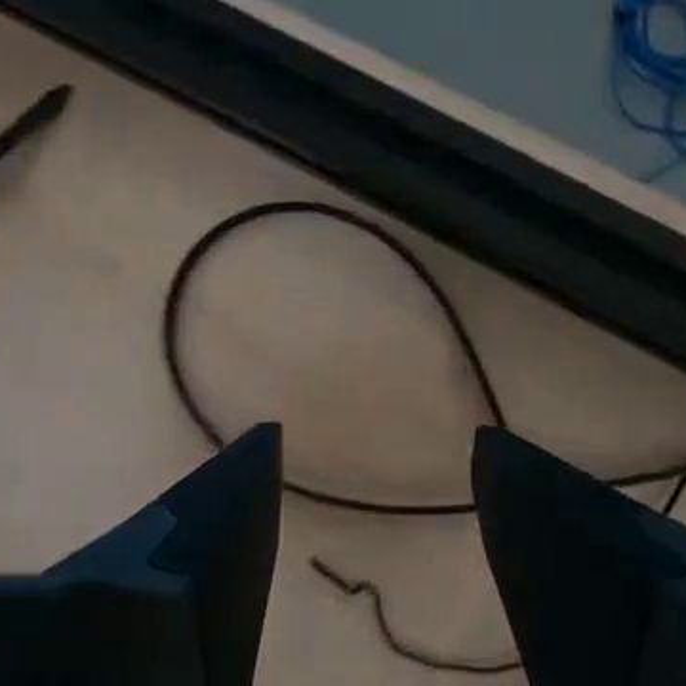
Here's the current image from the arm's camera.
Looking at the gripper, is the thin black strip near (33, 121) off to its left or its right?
Left
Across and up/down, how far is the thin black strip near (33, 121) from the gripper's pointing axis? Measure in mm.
Left 88 millimeters / up 54 millimeters
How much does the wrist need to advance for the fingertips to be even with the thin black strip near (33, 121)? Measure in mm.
Approximately 80 millimeters
